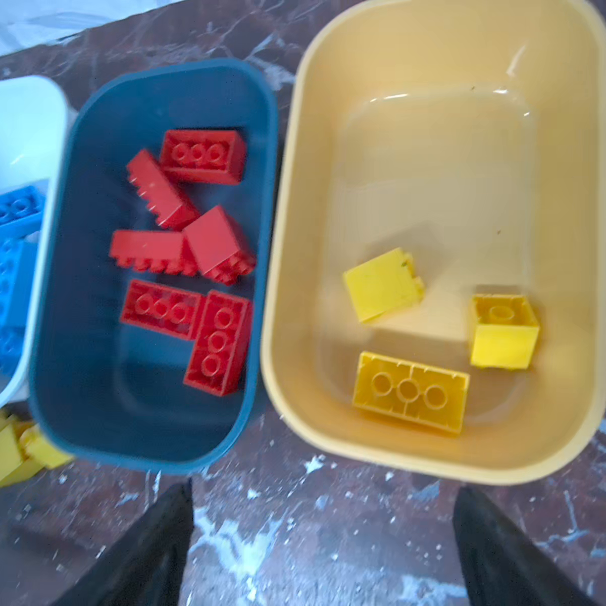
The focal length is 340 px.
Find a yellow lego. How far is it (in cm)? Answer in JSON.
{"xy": [406, 390], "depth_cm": 21.1}
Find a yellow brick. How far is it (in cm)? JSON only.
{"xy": [504, 318], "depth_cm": 20.2}
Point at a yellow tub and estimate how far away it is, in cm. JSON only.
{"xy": [450, 152], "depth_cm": 24.3}
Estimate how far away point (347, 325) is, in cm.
24.3
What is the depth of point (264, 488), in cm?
24.4
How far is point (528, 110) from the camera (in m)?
0.23
